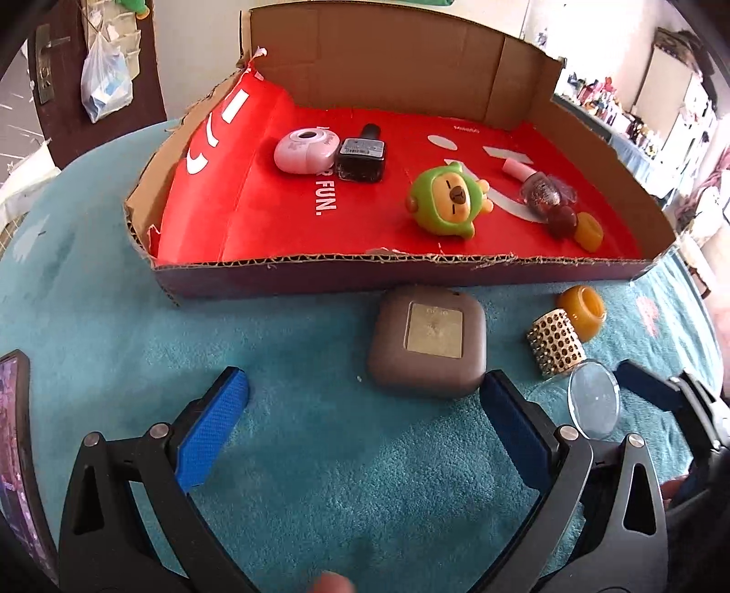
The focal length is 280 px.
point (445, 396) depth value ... 0.11m
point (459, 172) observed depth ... 0.14m
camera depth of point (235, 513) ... 0.08m
